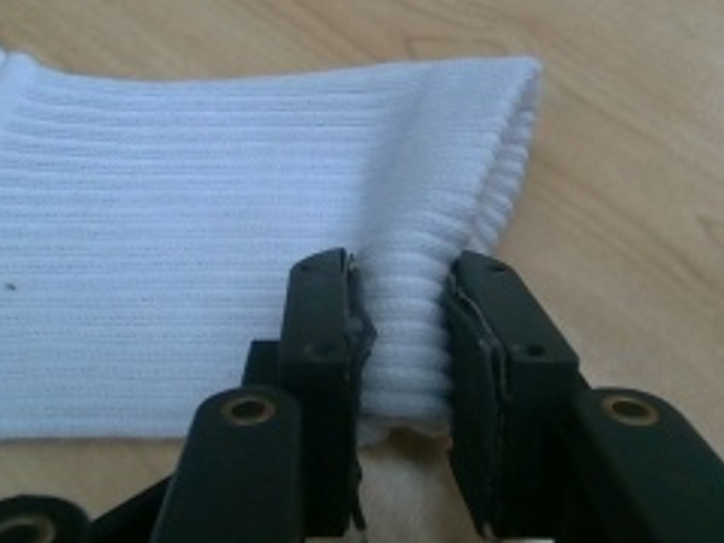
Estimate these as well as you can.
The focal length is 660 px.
camera-to-sock located at (155, 254) distance: 10.1 cm
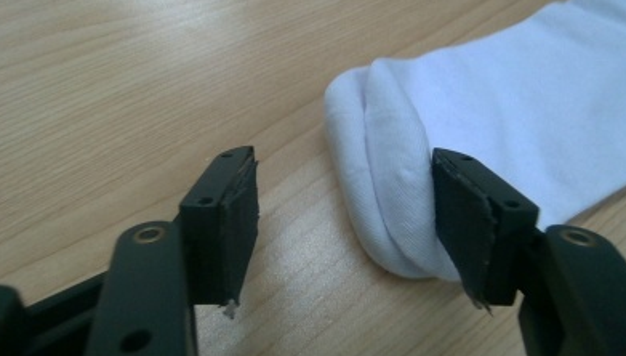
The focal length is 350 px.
camera-to-sock located at (495, 111) distance: 13.2 cm
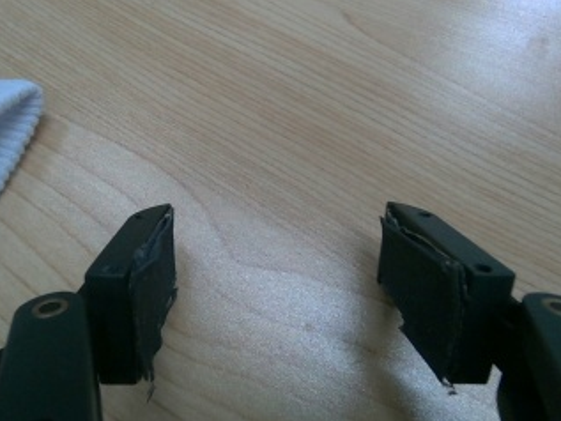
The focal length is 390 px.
camera-to-surface at (414, 315) distance: 8.2 cm
